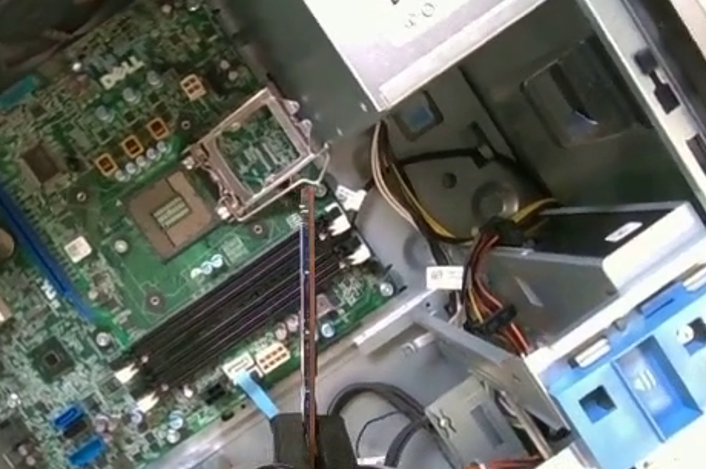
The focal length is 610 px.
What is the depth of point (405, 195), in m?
0.362
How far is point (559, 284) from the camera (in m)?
0.273
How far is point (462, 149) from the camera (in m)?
0.372
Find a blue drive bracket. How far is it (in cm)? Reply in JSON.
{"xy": [683, 350], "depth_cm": 21.8}
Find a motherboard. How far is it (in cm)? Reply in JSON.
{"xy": [89, 235], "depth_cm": 36.2}
